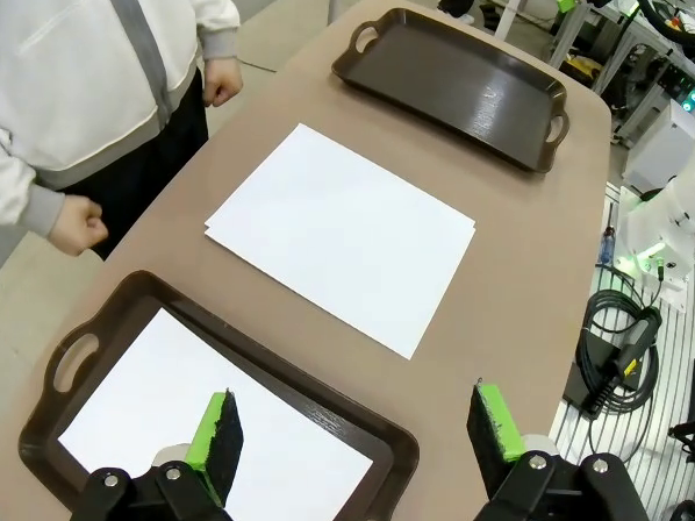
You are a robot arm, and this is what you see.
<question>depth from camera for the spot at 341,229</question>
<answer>Approximately 53.8 centimeters</answer>
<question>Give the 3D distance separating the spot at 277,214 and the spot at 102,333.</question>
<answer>Approximately 26.7 centimeters</answer>
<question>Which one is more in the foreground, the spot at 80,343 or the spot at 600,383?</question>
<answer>The spot at 80,343</answer>
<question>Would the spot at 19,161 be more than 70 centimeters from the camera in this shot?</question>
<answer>No</answer>
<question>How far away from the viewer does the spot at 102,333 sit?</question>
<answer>Approximately 43.1 centimeters</answer>
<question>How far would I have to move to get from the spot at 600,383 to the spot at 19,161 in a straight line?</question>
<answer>Approximately 95.5 centimeters</answer>
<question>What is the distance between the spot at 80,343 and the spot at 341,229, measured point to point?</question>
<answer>Approximately 36.0 centimeters</answer>
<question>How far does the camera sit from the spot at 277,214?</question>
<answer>Approximately 53.7 centimeters</answer>
